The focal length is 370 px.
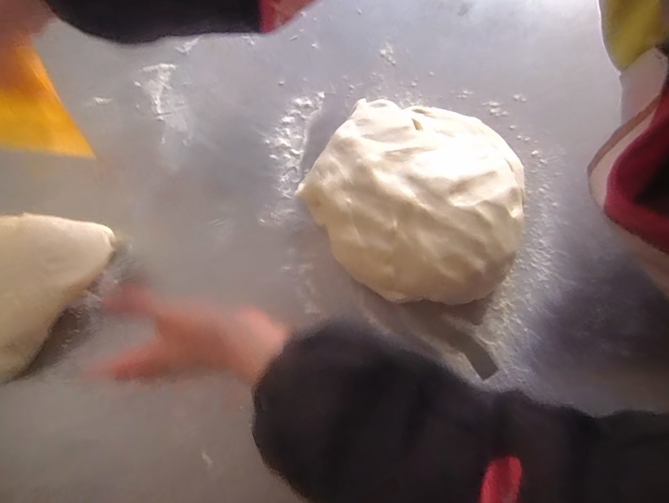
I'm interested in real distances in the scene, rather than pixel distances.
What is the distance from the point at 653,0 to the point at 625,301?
0.280 meters

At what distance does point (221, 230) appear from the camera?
38.7 cm

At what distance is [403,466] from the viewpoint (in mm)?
204

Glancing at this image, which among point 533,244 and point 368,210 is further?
point 533,244

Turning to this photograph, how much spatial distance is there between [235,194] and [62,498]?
12.47 inches

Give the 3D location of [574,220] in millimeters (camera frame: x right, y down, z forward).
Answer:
(242, -32, 376)

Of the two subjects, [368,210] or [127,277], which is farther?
[127,277]

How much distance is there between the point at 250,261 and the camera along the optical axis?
1.245ft

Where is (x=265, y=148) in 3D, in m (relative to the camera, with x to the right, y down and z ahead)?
(-0.075, -0.111, 0.402)

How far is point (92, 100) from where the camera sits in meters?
0.419

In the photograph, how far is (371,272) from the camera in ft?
1.111

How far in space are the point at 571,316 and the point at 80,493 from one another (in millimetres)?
479

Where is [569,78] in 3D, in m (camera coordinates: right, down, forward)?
(0.265, -0.195, 0.420)

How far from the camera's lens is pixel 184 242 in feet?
1.260

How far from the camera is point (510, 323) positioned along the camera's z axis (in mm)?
351

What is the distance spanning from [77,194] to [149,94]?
5.33 inches

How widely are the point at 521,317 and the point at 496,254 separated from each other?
0.242 feet

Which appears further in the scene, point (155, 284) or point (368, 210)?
point (155, 284)

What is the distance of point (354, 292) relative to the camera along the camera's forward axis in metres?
0.367

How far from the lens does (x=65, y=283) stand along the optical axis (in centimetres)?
31.8

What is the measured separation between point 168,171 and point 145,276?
0.380 ft
